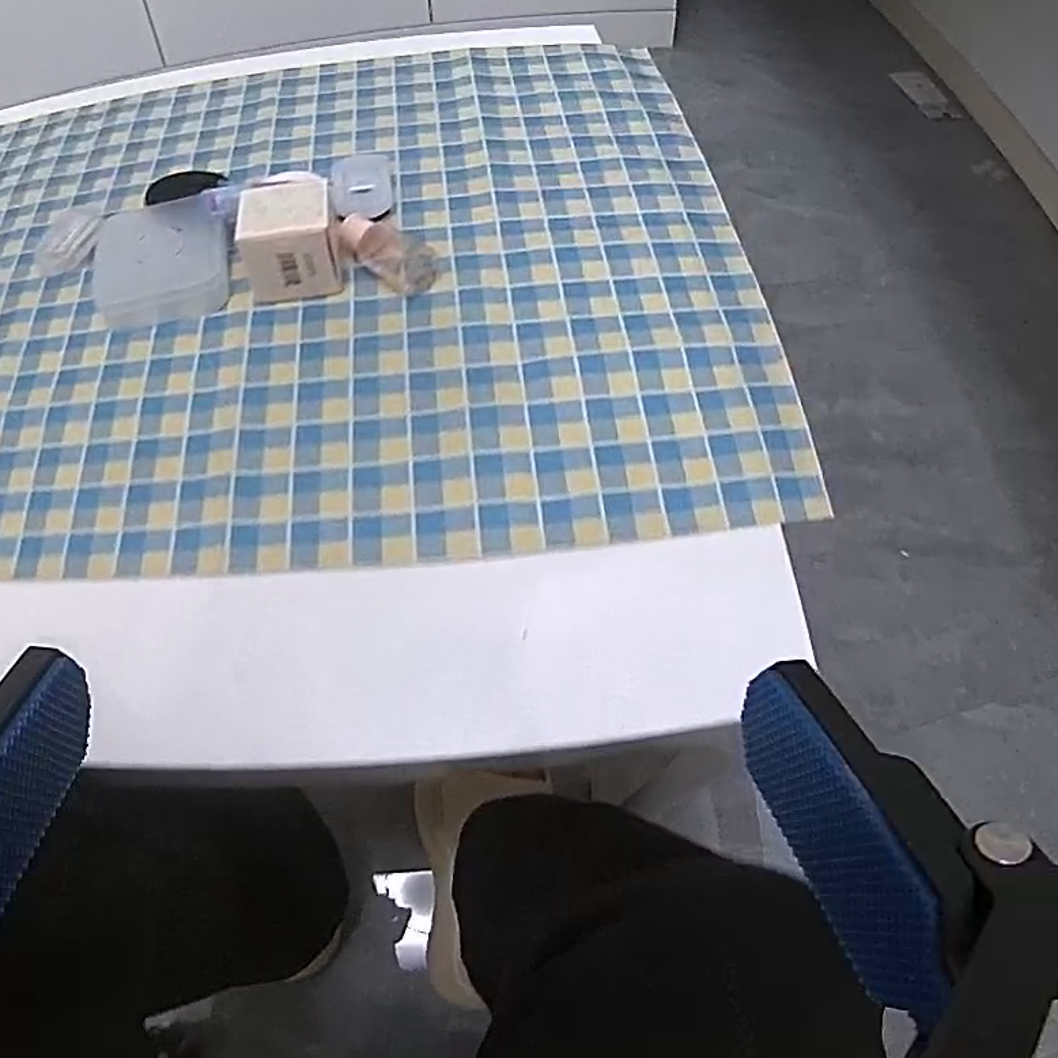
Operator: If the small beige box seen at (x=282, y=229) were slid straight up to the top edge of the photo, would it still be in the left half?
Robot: Yes
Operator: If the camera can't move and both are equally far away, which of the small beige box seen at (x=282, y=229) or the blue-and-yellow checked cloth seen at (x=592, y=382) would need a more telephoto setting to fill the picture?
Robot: The small beige box
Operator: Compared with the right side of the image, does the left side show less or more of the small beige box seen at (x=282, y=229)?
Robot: More
